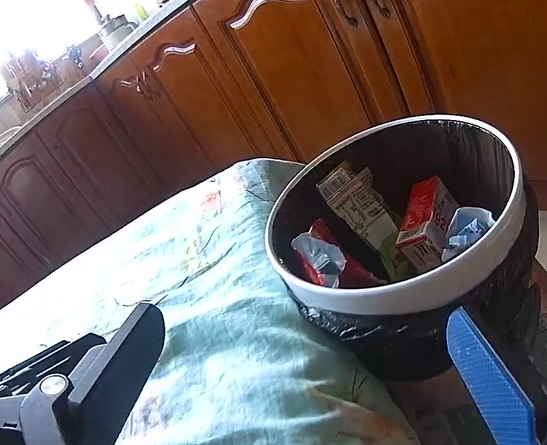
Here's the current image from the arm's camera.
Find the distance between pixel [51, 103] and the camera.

I'd estimate 136.1 cm.

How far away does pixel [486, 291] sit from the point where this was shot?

Approximately 18.8 cm.

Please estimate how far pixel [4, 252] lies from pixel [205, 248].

I get 142.2 cm.

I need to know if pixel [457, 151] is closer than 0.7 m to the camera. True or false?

True

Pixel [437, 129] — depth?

Roughly 30.0 cm.

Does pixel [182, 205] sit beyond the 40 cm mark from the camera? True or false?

True

